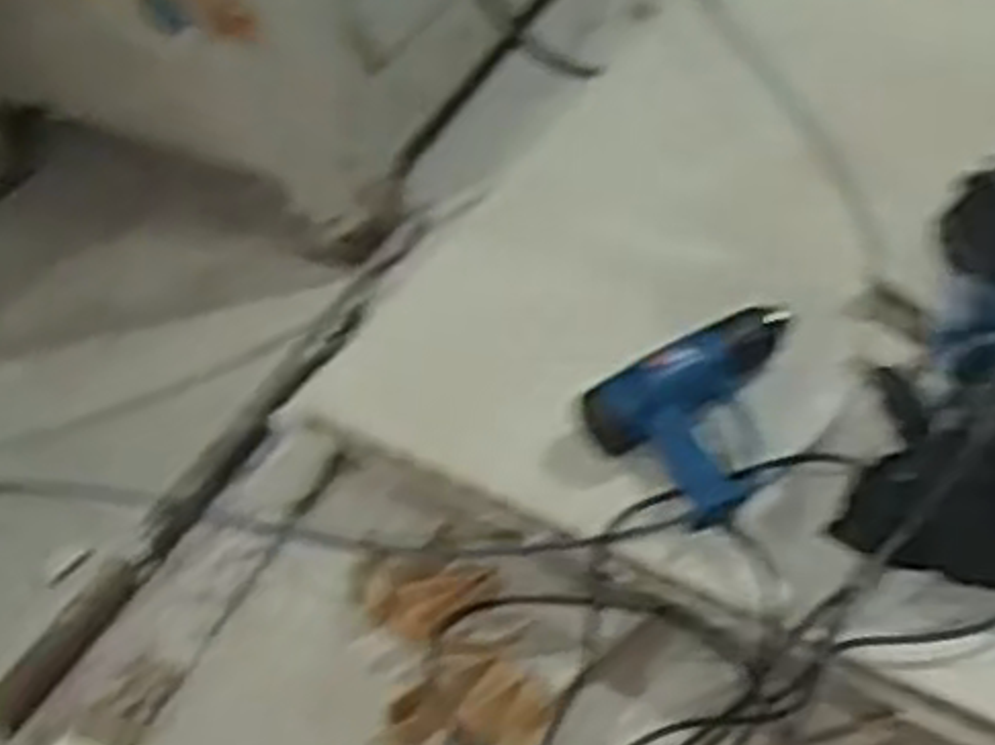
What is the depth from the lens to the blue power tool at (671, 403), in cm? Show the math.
Edges: (720, 318), (720, 525)
Real size across the line of sight ≈ 20.3 cm
Apparent size = 525 − 318 = 207 px
Focal length ≈ 1460 px
Depth = focal length × real size / apparent size = 1460 × 20.3 / 207 = 143.2 cm
